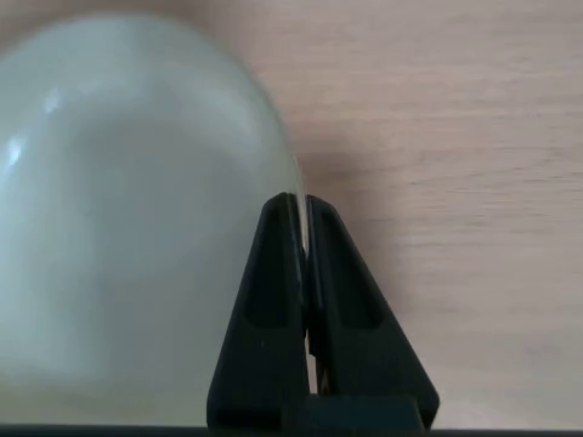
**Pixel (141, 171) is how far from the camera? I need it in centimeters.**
approx. 15.0 cm

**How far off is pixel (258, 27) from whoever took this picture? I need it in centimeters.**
approx. 15.5 cm

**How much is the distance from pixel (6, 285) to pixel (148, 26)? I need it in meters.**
approx. 0.116 m

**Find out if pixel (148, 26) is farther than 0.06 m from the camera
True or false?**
true

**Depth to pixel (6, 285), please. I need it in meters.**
approx. 0.151 m

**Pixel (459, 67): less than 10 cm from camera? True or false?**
false

